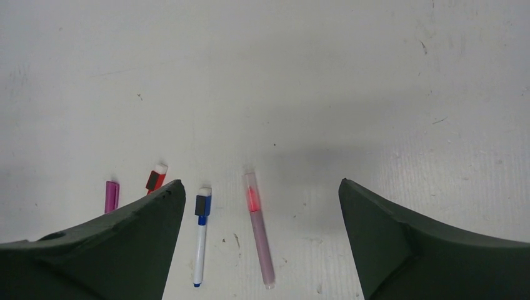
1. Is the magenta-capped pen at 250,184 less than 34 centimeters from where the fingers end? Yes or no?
yes
